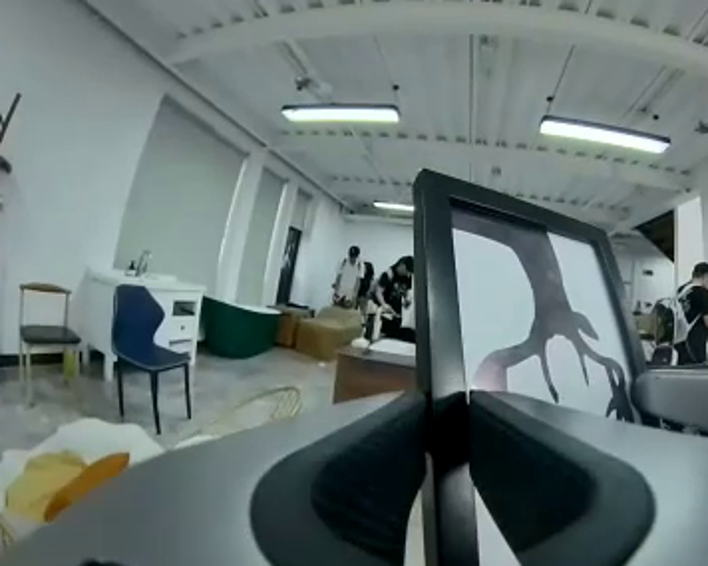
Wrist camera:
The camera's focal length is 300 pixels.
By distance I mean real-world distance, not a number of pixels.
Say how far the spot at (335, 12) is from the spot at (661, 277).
5.81 m
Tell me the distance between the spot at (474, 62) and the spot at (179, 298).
3.22 m
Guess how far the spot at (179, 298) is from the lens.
2.80 m
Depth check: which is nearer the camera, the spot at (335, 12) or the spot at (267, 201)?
the spot at (335, 12)
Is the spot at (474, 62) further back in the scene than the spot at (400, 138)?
no
